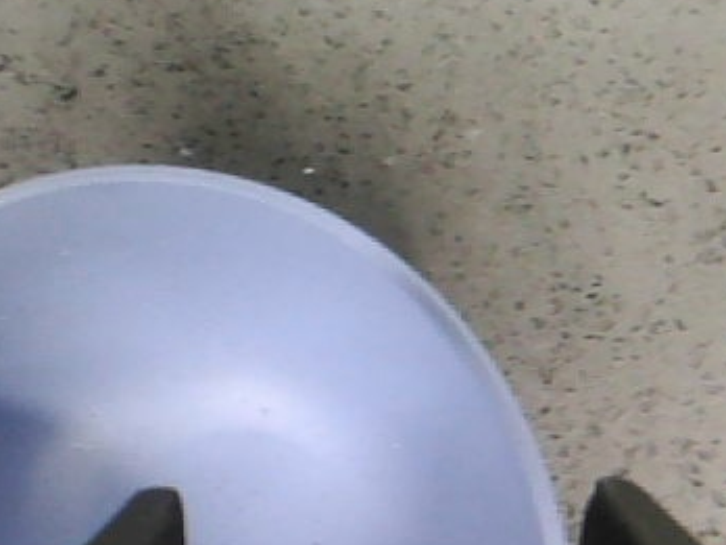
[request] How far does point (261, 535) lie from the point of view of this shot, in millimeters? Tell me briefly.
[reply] Point (261, 535) has a depth from the camera of 230 mm.
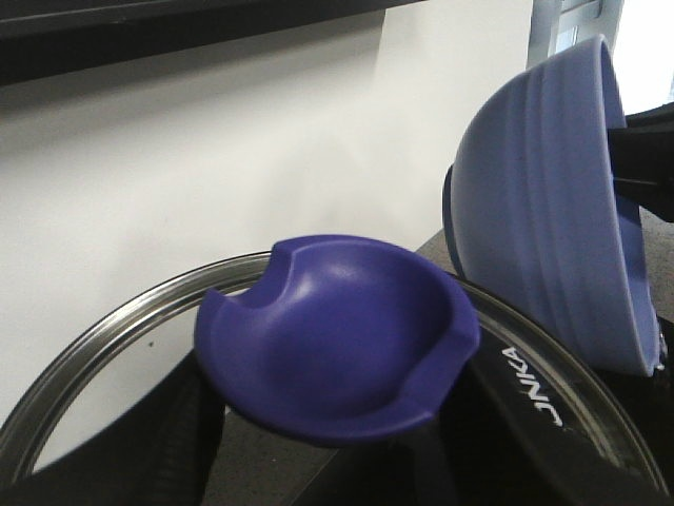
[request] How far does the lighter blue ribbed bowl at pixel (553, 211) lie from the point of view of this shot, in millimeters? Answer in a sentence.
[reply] The lighter blue ribbed bowl at pixel (553, 211) has a depth from the camera of 196 mm.
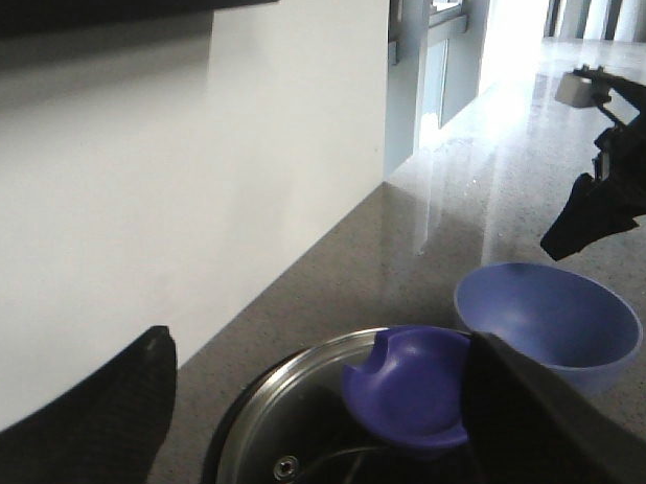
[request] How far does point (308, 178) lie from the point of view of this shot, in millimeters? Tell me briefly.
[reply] Point (308, 178) has a depth from the camera of 615 mm.
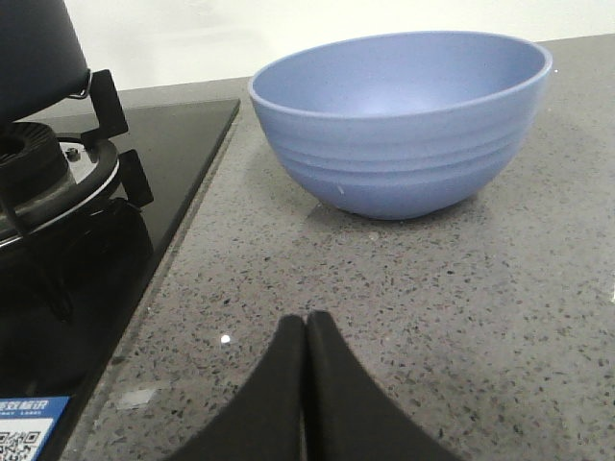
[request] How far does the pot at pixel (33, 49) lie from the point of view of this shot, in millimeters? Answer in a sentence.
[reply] The pot at pixel (33, 49) has a depth from the camera of 273 mm.
